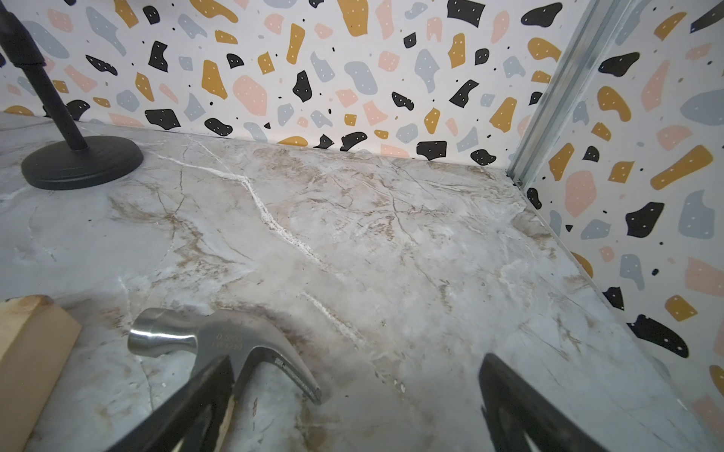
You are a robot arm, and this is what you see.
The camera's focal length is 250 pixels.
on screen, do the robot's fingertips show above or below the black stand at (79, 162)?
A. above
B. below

B.

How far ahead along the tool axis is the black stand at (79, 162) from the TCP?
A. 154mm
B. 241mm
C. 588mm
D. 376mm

B.

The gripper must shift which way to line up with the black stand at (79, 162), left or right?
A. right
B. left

B.

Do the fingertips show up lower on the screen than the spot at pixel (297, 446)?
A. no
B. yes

A.

